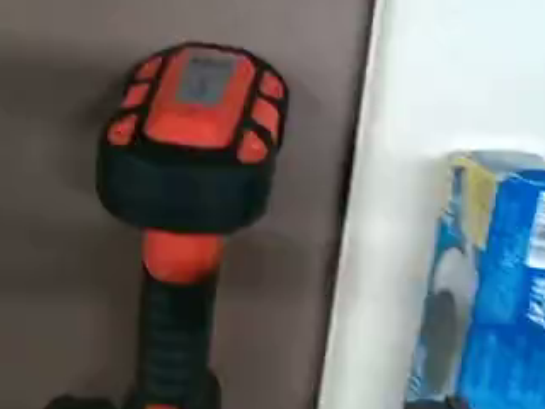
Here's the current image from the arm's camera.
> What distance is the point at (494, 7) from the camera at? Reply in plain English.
The camera depth at the point at (494, 7) is 30.9cm.
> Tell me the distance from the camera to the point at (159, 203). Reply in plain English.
The camera is separated from the point at (159, 203) by 23.9cm.
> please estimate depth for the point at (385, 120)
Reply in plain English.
In this image, the depth of the point at (385, 120) is roughly 32.2cm.
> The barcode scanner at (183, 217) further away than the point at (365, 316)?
No
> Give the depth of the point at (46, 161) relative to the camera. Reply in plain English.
The distance between the lens and the point at (46, 161) is 33.3cm.
